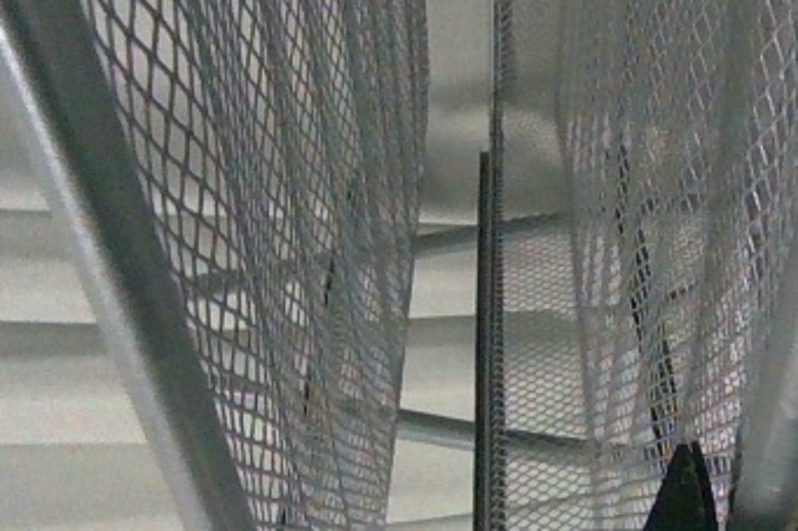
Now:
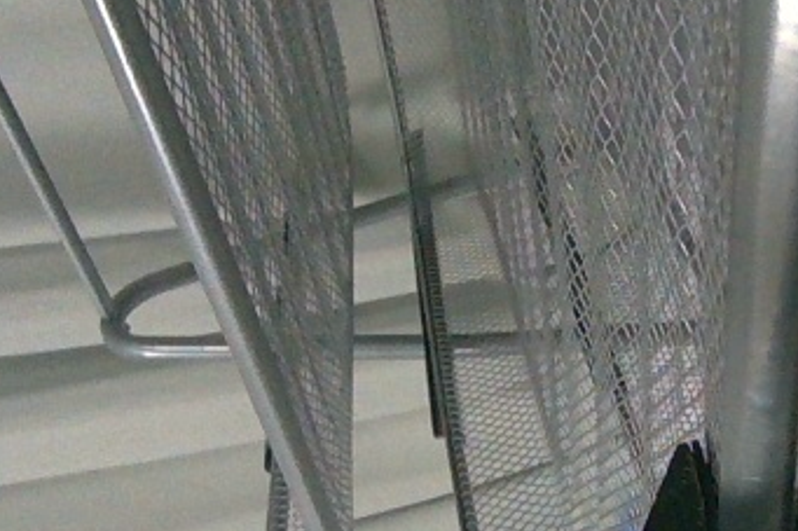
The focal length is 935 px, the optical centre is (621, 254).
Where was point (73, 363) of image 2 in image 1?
[79, 337]
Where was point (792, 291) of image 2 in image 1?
moved
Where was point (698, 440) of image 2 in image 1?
on the gripper
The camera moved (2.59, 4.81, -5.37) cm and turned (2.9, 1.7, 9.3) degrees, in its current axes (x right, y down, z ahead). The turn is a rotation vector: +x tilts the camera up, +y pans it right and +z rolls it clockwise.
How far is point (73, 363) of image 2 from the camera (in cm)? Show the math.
Same point in image 1: (79, 337)
Lens distortion: small
With the camera's turn undone = (79, 337) rotated by (-2.9, -1.7, -9.3) degrees = (62, 478)
Parallax in y = 478 − 363 = 115 px
Pixels from centre = 478 − 254 = 224 px
Depth = (focal length × move down − pixels from centre × move ahead) ÷ parallax = (935 × 4.81 − 224 × (-5.37)) ÷ 115 = (4497.35 − (-1202.88)) ÷ 115 = 5700.23 ÷ 115 = 49.6 cm
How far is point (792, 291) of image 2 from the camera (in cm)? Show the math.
Same point in image 1: it moved, so can't triangulate
Depth by eye ≈ 7.4 cm
